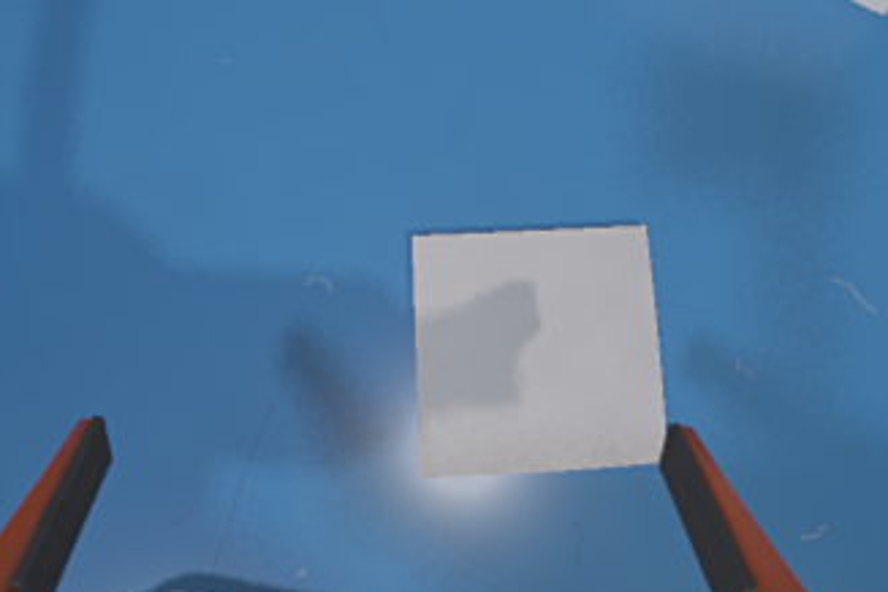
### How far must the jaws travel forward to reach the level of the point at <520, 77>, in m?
0.113 meters.

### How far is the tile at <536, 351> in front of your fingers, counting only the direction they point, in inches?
2.3 inches.

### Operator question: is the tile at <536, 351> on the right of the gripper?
Yep.

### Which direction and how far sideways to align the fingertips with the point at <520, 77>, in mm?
Right by 38 millimeters.

